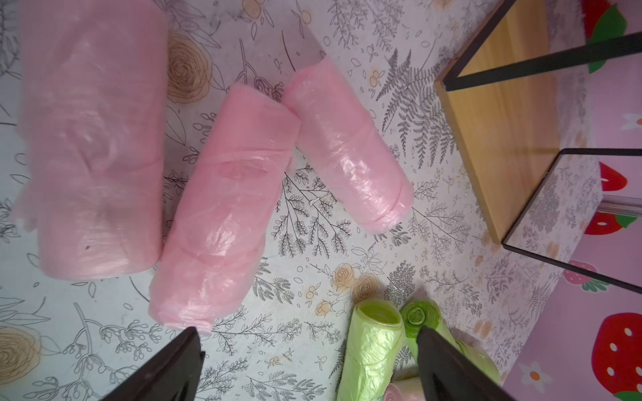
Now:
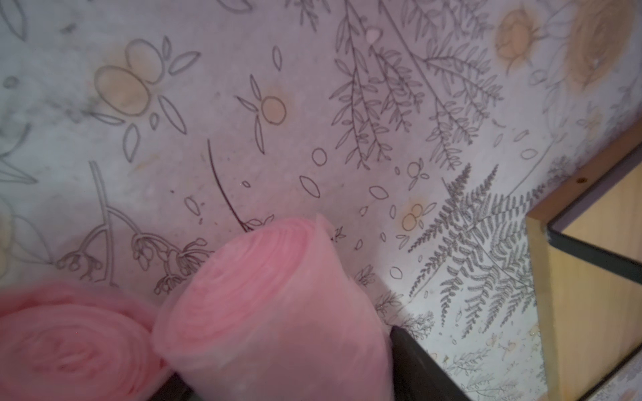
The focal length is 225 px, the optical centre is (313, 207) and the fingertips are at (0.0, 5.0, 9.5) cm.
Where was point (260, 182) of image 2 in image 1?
[303, 53]
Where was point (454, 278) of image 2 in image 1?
[404, 122]
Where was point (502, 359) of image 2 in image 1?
[448, 191]
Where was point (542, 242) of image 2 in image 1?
[444, 94]
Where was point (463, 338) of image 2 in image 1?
[419, 169]
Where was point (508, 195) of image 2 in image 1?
[420, 68]
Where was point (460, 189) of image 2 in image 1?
[395, 63]
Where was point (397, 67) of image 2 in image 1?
out of view
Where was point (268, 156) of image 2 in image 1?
[305, 40]
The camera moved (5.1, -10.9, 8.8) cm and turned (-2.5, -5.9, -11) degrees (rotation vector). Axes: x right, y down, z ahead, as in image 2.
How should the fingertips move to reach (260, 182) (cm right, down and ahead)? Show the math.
Same point in image 1: (303, 53)
Lens distortion: small, but non-square pixels can throw off triangulation
Estimated depth ≈ 8.0 cm
Right of the camera = (x - centre x) * depth / focal length = (260 - 313) * 8.0 / 225 = -1.9 cm
Down from the camera = (y - centre y) * depth / focal length = (182 - 207) * 8.0 / 225 = -0.9 cm
Offset = (right, down, depth) - fingertips = (-1.9, -0.9, 8.0) - (0.0, 5.0, 9.5) = (-1.9, -5.9, -1.5) cm
Between the fingers? no
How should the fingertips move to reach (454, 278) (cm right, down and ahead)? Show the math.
Same point in image 1: (404, 122)
Lens distortion: small, but non-square pixels can throw off triangulation
Estimated depth ≈ 12.8 cm
Right of the camera ≈ 8.1 cm
Down from the camera ≈ 3.8 cm
Offset = (right, down, depth) - fingertips = (8.1, 3.8, 12.8) - (0.0, 5.0, 9.5) = (8.1, -1.2, 3.3) cm
Between the fingers? no
